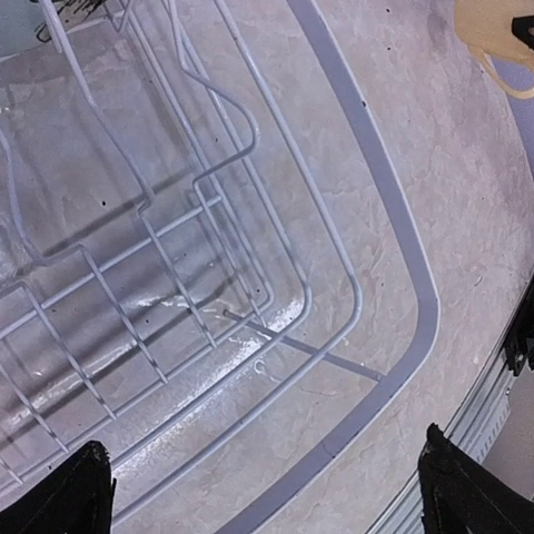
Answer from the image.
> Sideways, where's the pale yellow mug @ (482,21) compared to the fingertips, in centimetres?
Right 20.5 centimetres
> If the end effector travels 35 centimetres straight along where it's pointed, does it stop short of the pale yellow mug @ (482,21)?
No
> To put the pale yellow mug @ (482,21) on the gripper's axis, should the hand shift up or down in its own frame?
Up
